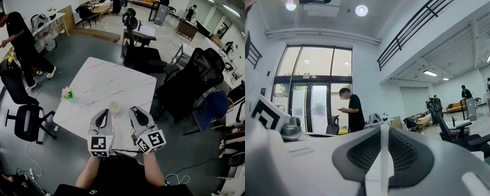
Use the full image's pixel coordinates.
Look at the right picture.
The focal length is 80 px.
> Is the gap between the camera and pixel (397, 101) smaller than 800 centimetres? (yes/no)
yes
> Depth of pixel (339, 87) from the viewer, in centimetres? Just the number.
333.4
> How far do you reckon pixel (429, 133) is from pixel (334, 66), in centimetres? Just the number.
505.8
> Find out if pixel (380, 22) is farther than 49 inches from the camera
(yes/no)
yes
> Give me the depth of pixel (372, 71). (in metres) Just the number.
3.618
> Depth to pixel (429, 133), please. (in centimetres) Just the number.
239.4
